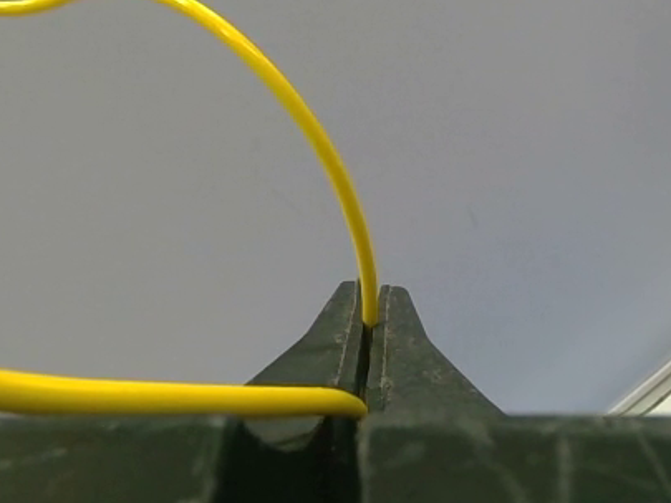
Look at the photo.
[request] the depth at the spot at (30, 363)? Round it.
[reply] 21 inches.
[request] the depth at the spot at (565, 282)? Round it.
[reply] 28 inches.
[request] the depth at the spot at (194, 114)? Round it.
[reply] 20 inches.
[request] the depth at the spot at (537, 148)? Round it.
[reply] 25 inches.
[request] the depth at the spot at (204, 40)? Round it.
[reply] 20 inches.
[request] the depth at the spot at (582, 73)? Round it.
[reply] 25 inches.
